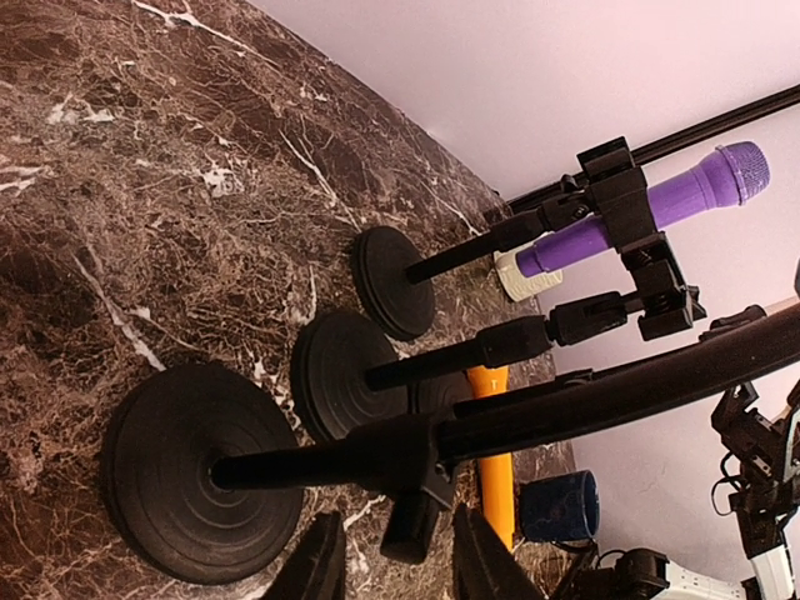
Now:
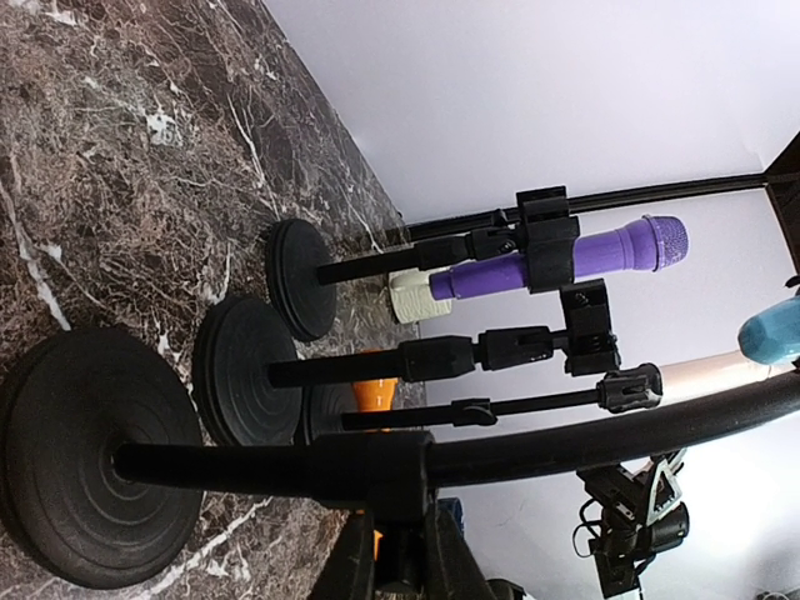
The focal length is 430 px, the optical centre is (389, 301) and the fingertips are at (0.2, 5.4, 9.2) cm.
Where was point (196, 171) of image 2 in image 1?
[264, 209]
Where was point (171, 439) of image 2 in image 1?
[263, 449]
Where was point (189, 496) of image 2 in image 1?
[285, 497]
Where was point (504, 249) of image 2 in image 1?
[578, 214]
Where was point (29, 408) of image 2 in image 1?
[129, 440]
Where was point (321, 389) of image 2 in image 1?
[428, 384]
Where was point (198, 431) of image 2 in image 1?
[293, 441]
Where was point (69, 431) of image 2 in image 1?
[167, 455]
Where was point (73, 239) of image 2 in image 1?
[158, 298]
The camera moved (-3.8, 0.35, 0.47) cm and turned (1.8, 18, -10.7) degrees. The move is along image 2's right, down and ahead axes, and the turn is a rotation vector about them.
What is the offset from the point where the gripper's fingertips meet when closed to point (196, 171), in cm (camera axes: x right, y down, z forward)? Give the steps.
Match in image 1: (264, 209)
Lens distortion: too large to triangulate
Estimated depth ~ 25.0 cm
Right of the camera ~ -12.5 cm
Down from the camera ~ -8.4 cm
From the fingertips = (right, down, depth) - fingertips = (-12.5, -8.4, 25.0) - (0.2, 5.4, 9.2) = (-12.7, -13.8, 15.8) cm
Between the fingers? no
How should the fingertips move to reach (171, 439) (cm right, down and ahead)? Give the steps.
Match in image 1: (263, 449)
Lens distortion: too large to triangulate
Estimated depth ~ 17.7 cm
Right of the camera ~ -10.2 cm
Down from the camera ~ 6.5 cm
From the fingertips = (right, down, depth) - fingertips = (-10.2, 6.5, 17.7) - (0.2, 5.4, 9.2) = (-10.4, 1.1, 8.5) cm
Between the fingers? no
